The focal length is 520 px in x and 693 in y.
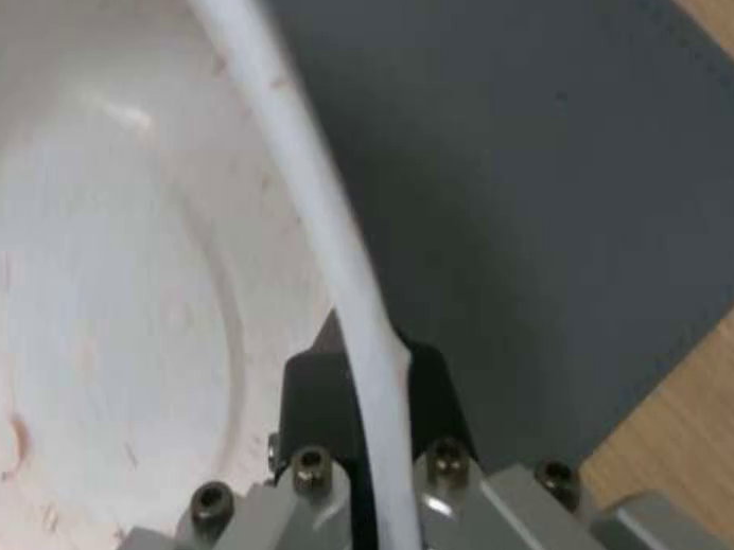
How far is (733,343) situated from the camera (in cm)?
17.3

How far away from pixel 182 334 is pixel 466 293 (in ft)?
0.32

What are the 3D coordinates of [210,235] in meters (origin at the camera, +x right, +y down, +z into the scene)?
(-0.050, -0.009, 0.160)

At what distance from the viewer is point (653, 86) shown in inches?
6.16

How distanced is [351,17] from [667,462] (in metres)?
0.15

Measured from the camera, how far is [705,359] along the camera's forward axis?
0.17m

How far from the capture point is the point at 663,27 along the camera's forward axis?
15.2 centimetres

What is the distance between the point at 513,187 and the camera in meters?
0.17

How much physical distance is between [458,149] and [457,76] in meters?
0.02

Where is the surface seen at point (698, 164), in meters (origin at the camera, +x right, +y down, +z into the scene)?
(0.095, -0.024, 0.160)

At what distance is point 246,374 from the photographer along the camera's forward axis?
164 millimetres

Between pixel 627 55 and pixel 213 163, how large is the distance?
0.402 ft

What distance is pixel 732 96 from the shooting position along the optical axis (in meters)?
0.15

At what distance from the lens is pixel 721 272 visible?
167 millimetres

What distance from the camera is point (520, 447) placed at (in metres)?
0.19

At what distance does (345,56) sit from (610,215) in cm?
9.2

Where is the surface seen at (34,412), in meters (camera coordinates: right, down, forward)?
(-0.119, 0.037, 0.172)
